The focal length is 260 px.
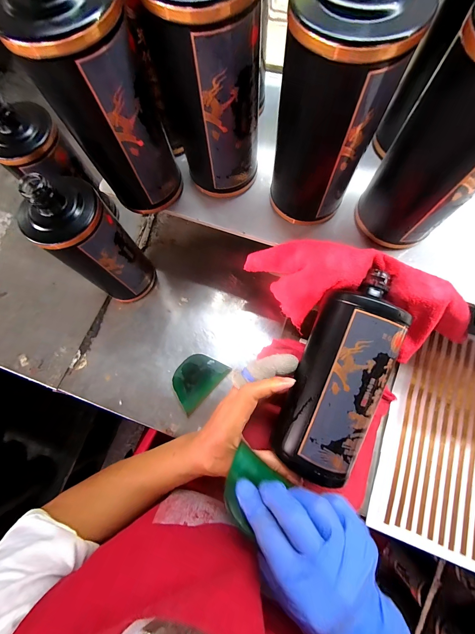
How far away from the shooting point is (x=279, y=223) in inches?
11.80

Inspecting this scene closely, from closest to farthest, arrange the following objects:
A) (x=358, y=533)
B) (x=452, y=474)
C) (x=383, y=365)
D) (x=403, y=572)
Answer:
(x=358, y=533), (x=383, y=365), (x=452, y=474), (x=403, y=572)

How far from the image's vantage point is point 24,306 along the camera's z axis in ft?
1.34

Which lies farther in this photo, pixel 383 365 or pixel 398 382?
pixel 398 382

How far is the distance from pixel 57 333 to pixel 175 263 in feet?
0.67

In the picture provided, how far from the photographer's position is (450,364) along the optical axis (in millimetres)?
366

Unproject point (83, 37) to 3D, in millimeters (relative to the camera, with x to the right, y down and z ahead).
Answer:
(-97, -176, 162)

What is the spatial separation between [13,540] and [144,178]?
0.37 metres

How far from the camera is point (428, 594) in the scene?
22.60 inches

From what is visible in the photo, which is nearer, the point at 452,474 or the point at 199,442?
the point at 199,442

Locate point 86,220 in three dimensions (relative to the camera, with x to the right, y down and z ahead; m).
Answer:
(-0.147, -0.094, 0.254)

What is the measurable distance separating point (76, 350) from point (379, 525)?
45.5 centimetres

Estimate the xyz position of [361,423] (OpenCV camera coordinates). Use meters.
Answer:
(0.109, 0.093, 0.234)

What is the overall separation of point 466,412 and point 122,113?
503 millimetres

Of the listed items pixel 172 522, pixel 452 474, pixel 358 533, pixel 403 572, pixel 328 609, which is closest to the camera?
pixel 328 609

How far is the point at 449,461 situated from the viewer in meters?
0.34

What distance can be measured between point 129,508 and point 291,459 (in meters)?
0.18

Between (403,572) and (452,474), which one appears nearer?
(452,474)

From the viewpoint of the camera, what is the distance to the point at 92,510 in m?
0.28

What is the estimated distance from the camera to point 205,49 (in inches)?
6.89

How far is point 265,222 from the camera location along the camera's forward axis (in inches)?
12.04

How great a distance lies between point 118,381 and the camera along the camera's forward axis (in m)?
0.37

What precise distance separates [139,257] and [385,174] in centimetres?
29.3
